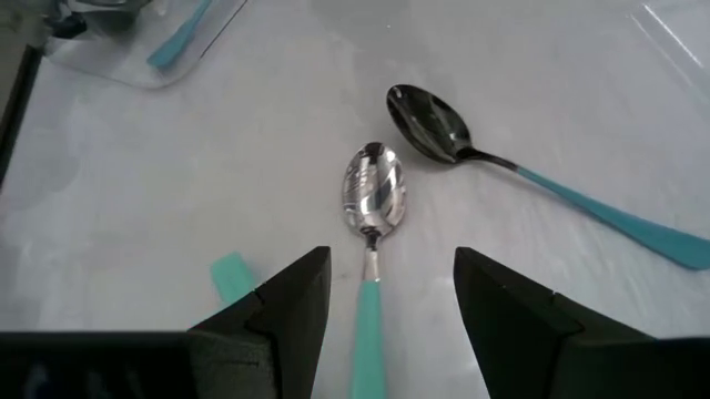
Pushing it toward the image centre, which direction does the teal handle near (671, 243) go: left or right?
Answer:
Left.
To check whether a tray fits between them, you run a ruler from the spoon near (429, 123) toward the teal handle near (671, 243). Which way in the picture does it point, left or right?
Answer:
Right.
